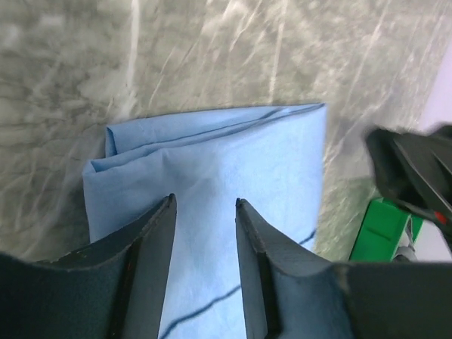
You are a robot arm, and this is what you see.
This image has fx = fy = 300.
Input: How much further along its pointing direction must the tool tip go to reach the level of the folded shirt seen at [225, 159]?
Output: about 0.036m
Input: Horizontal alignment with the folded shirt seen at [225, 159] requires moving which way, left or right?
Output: right
